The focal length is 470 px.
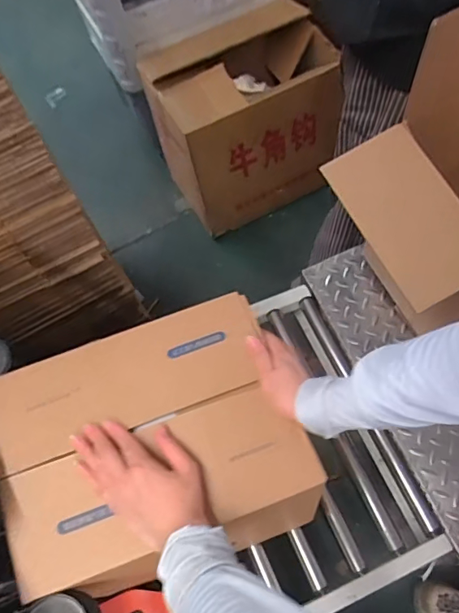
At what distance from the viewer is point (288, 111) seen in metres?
1.605

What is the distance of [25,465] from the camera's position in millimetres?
513

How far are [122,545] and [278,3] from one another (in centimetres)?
169.3

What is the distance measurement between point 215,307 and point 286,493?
0.807ft

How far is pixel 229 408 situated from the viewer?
1.731 feet

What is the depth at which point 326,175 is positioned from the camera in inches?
27.94

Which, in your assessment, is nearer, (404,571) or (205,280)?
(404,571)

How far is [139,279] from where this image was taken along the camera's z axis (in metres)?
1.729

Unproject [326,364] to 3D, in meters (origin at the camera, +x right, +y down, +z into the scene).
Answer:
(0.204, 0.127, 0.964)

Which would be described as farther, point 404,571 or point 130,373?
point 404,571

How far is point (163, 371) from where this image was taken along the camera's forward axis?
567 mm

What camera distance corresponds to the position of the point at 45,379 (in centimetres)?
57.7

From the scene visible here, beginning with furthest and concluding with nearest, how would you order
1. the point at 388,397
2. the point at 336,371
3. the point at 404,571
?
the point at 336,371
the point at 404,571
the point at 388,397

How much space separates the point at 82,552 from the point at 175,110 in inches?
51.14

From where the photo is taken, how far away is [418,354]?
1.329 feet

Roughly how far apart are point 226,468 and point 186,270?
4.206 feet

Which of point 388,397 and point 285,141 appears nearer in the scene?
point 388,397

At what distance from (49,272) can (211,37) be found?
0.976m

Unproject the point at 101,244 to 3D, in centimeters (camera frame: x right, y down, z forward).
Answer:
(-25.1, -10.9, 104.1)

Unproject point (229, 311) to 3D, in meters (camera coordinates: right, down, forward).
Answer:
(0.002, 0.013, 0.595)

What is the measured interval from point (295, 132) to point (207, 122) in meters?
0.318

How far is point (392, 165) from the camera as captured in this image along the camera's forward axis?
2.271ft

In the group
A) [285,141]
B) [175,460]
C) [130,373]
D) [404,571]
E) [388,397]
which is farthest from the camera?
[285,141]
